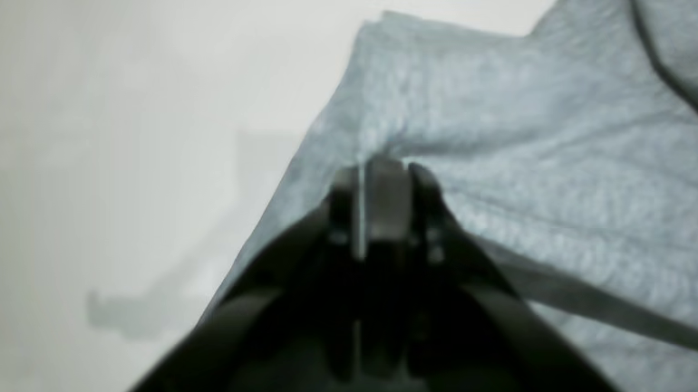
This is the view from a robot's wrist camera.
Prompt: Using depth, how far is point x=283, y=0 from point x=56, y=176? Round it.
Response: 5 inches

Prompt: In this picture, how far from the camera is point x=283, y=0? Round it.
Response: 9 inches

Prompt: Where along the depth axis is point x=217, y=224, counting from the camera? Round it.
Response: 8 inches

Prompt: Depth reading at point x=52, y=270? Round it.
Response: 8 inches

